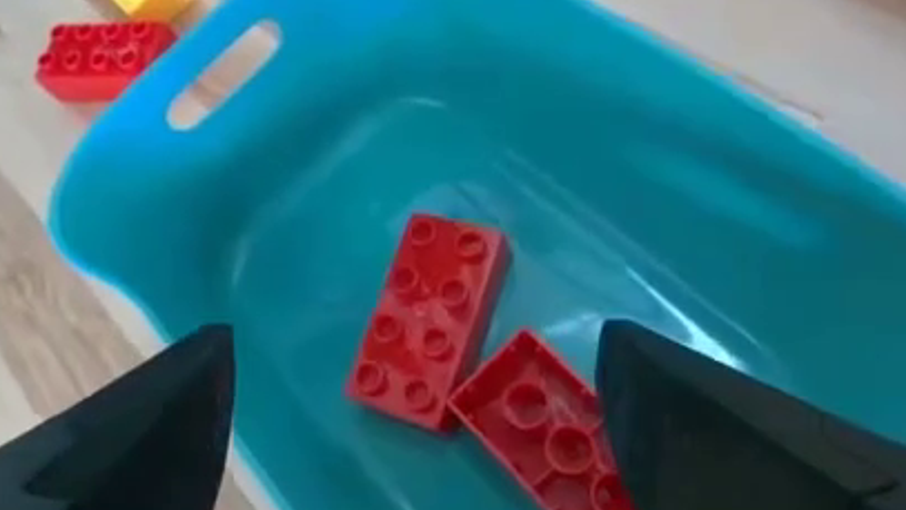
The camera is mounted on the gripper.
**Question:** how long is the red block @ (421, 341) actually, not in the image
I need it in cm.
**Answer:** I make the red block @ (421, 341) about 6.2 centimeters.

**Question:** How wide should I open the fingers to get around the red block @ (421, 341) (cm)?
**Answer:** 3.3 centimeters, roughly.

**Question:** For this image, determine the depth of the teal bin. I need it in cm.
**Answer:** It's about 26.0 centimeters away.

